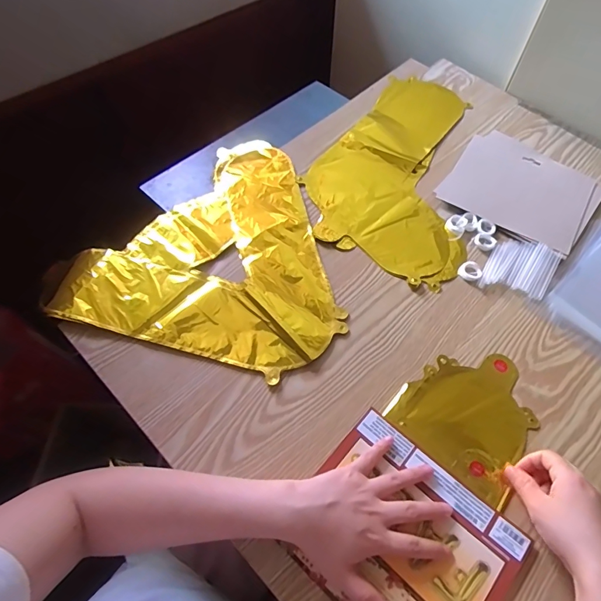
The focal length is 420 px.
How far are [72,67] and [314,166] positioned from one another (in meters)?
0.690

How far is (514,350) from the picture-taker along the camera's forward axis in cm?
51.1

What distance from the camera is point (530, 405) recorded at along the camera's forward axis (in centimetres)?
47.6

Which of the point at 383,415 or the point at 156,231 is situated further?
the point at 156,231

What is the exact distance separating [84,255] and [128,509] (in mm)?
351

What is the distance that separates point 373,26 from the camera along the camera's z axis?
1.058 meters

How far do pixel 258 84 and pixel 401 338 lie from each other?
0.788m

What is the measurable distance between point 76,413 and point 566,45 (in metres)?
1.133

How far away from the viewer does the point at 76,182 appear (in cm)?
86.2

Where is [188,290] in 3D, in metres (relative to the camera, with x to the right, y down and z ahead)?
(-0.142, -0.012, 0.537)

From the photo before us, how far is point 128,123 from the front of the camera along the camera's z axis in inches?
34.57

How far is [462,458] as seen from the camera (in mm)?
443

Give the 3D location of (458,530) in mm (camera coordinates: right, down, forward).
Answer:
(153, 222, 410)

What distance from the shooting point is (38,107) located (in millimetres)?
803

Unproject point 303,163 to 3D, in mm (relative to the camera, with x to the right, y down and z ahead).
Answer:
(5, -214, 660)

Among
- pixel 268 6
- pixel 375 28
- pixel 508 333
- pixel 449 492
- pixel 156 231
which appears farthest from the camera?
pixel 375 28

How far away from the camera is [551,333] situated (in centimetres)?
52.4

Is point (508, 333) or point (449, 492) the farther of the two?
point (508, 333)

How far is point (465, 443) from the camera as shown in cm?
45.3

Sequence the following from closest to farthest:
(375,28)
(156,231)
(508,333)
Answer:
(508,333) < (156,231) < (375,28)

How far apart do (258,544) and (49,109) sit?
841 mm

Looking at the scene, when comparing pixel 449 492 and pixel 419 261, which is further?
pixel 419 261

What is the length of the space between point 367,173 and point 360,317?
0.839 ft
